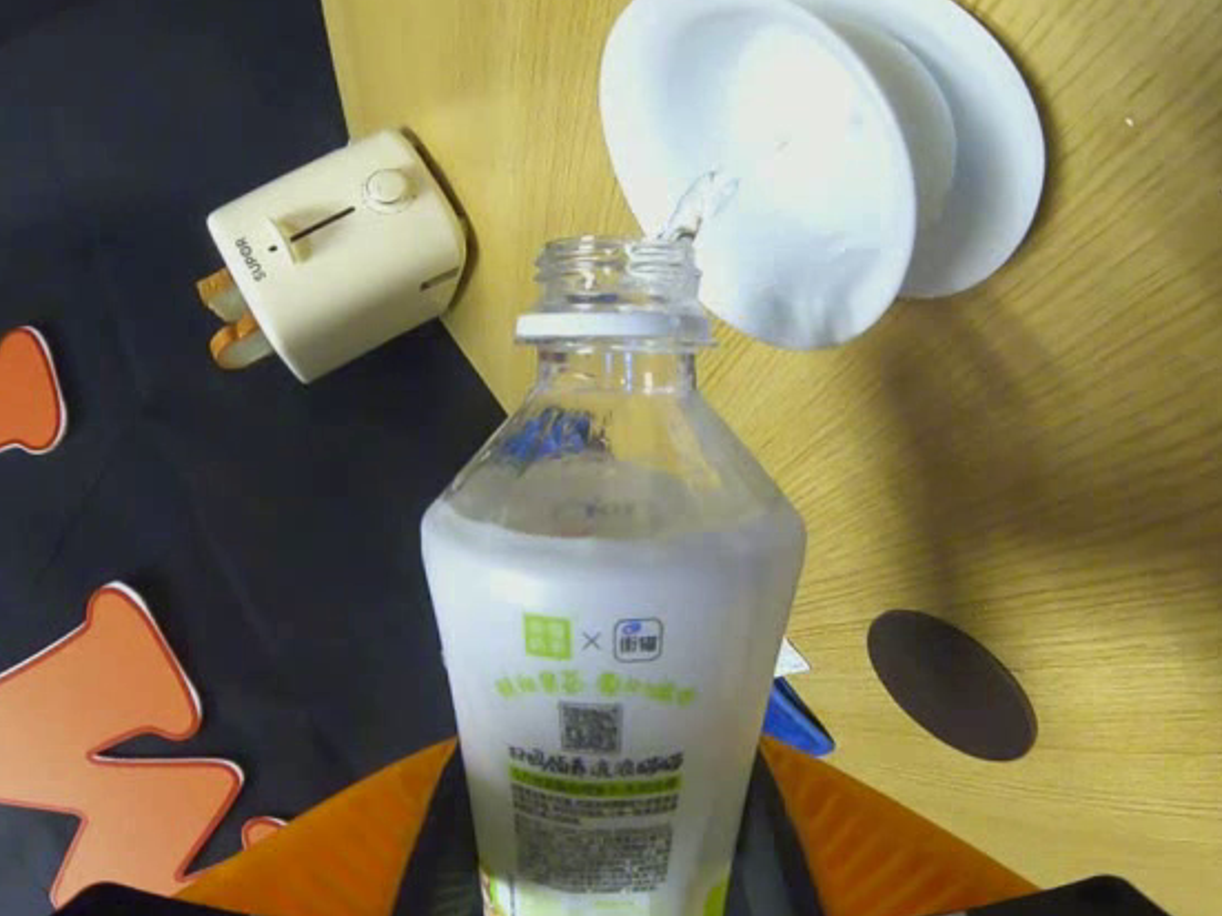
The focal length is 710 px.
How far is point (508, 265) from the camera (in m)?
0.49
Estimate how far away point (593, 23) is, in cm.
24.5
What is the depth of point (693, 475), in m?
0.10
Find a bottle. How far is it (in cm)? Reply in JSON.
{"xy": [611, 535], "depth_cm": 9.0}
